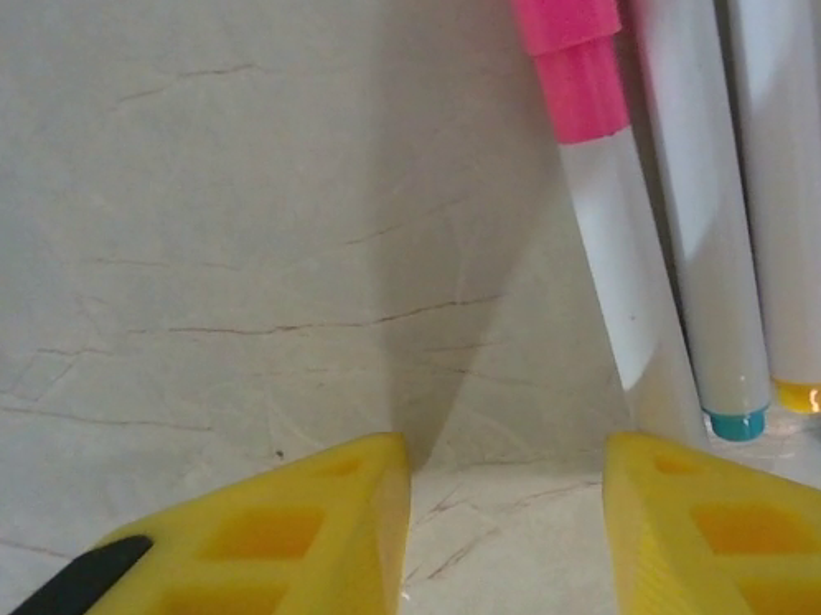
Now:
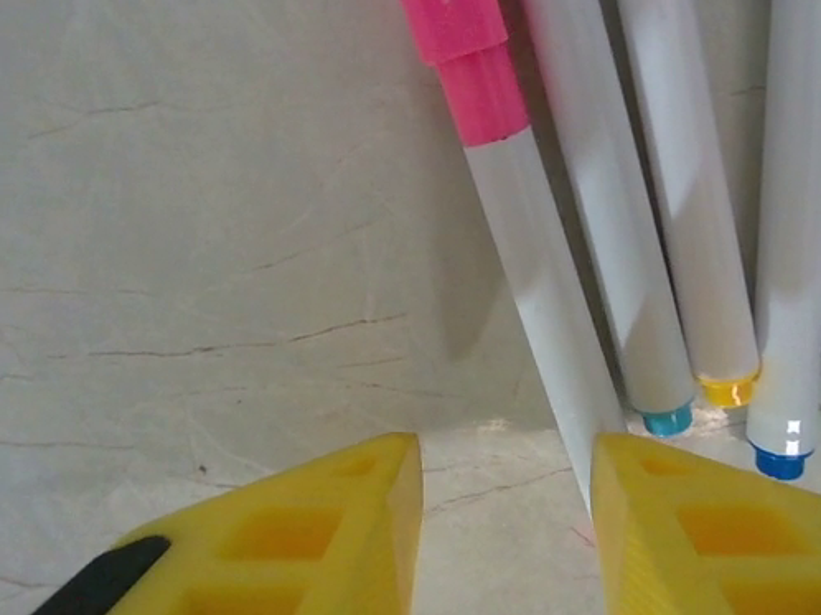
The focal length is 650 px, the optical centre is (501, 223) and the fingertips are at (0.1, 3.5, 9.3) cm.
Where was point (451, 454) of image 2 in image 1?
[537, 447]
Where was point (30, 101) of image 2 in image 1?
[122, 62]
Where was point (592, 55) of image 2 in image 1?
[696, 26]
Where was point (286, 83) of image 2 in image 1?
[384, 47]
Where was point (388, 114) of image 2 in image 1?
[490, 83]
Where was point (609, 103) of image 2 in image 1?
[709, 82]
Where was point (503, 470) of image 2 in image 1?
[591, 465]
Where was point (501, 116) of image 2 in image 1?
[603, 113]
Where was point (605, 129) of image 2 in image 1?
[703, 111]
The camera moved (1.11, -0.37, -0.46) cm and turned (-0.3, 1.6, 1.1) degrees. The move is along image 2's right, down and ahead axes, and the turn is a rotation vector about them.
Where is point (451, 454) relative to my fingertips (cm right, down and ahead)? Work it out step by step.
Same point in image 1: (537, 447)
Lens distortion: small
With the camera's turn undone = (537, 447) rotated by (0.3, -1.6, -1.1) degrees = (523, 442)
Disparity in x = 523 − 451 = 72 px
Pixels from centre = 523 − 501 = 22 px
Depth = (focal length × move right − pixels from centre × move ahead) / disparity = (650 × 1.11 − 22 × (-0.46)) / 72 = (721.5 − (-10.12)) / 72 = 731.62 / 72 = 10.2 cm
Right of the camera = (x − centre x) × depth / focal length = (451 − 501) × 10.2 / 650 = -0.8 cm
Down from the camera = (y − centre y) × depth / focal length = (454 − 223) × 10.2 / 650 = 3.6 cm
Offset = (right, down, depth) − fingertips = (-0.8, 3.6, 10.2) − (0.1, 3.5, 9.3) = (-0.9, 0.1, 0.9) cm
Between the fingers? maybe
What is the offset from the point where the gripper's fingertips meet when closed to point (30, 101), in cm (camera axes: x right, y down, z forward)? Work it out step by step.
Same point in image 1: (122, 62)
Lens distortion: small
With the camera's turn undone = (122, 62) rotated by (0.3, -1.6, -1.1) degrees = (94, 63)
Disparity in x = 94 − 30 = 64 px
Pixels from centre = 94 − 501 = -407 px
Depth = (focal length × move right − pixels from centre × move ahead) / disparity = (650 × 1.11 − (-407) × (-0.46)) / 64 = (721.5 − 187.22) / 64 = 534.28 / 64 = 8.3 cm
Right of the camera = (x − centre x) × depth / focal length = (30 − 501) × 8.3 / 650 = -6.0 cm
Down from the camera = (y − centre y) × depth / focal length = (101 − 223) × 8.3 / 650 = -1.6 cm
Offset = (right, down, depth) − fingertips = (-6.0, -1.6, 8.3) − (0.1, 3.5, 9.3) = (-6.1, -5.1, -1.0) cm
Between the fingers? no
